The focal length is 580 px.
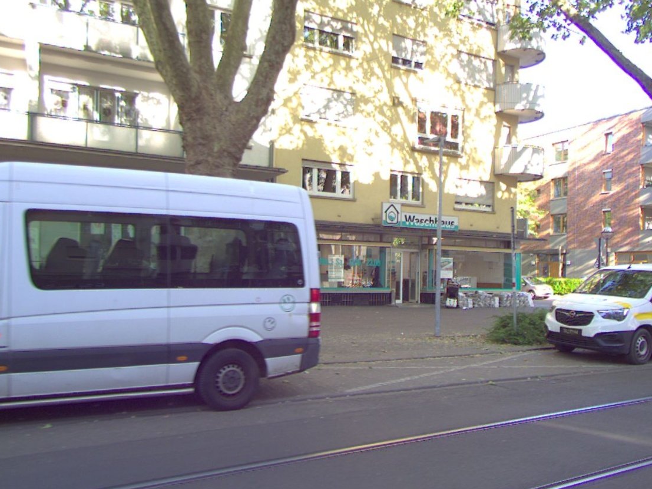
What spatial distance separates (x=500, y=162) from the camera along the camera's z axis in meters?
26.6

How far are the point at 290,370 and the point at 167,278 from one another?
2.74 metres

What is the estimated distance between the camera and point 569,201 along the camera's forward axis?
4949 cm

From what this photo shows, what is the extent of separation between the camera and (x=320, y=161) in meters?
22.7

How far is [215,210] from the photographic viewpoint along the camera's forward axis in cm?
656

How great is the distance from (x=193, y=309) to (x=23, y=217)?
6.22 feet

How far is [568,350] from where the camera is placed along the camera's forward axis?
11.2m

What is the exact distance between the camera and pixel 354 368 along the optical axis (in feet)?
29.1

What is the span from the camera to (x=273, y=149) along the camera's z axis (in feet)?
70.9

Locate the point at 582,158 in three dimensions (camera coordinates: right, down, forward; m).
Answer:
(21.30, -6.79, 48.62)

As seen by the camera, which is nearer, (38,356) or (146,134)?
(38,356)

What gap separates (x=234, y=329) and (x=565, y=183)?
48.8 m

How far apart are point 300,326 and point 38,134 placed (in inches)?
543

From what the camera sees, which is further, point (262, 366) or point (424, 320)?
point (424, 320)

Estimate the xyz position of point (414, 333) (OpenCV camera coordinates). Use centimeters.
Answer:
(202, 195, 1309)

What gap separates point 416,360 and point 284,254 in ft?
12.3

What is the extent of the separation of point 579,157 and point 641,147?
532cm

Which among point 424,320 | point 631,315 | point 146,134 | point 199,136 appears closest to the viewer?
point 199,136

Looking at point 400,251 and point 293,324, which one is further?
point 400,251

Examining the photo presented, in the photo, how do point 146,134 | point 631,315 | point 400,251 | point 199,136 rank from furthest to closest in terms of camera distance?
point 400,251 > point 146,134 > point 631,315 > point 199,136

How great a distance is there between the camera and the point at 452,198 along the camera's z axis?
30719 mm

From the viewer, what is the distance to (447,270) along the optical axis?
25167mm

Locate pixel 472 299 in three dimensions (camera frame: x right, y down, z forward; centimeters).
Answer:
(628, 226, 2479)
